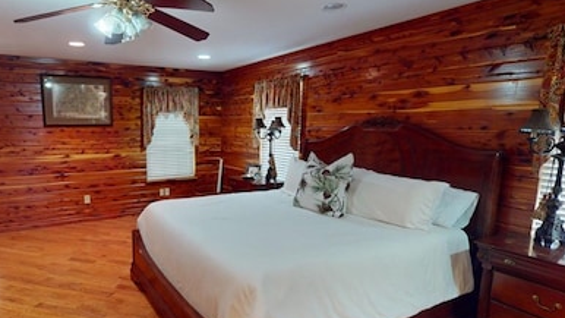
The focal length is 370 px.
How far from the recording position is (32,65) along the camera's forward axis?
4.38 meters

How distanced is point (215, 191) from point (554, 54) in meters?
4.65

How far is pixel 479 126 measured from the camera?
314 centimetres

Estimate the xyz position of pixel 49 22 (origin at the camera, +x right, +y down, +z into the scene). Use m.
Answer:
(-2.04, -1.20, 2.97)

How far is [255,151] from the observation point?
5.42 meters

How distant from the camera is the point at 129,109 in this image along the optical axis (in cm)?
529

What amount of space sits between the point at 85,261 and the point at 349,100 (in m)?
3.21

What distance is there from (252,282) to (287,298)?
205mm

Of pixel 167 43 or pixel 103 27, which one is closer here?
pixel 103 27

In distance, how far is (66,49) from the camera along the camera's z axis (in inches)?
158

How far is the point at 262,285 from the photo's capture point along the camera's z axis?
1763 mm

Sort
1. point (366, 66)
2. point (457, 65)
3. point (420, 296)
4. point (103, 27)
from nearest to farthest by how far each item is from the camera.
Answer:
1. point (103, 27)
2. point (420, 296)
3. point (457, 65)
4. point (366, 66)

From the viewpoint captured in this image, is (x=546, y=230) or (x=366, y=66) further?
(x=366, y=66)

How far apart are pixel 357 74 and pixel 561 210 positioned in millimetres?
1961

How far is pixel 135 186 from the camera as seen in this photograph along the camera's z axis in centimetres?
545

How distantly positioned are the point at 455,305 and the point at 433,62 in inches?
74.4

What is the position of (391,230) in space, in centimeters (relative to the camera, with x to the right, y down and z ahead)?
(71, 50, 270)

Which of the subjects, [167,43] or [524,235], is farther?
[167,43]

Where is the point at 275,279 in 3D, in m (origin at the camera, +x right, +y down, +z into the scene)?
(-0.05, 0.59, 1.82)

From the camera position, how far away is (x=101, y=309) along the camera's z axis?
2626 mm

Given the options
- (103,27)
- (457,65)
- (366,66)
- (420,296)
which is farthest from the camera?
(366,66)

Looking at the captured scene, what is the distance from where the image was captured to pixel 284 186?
403cm

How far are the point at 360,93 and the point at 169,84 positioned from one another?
3076mm
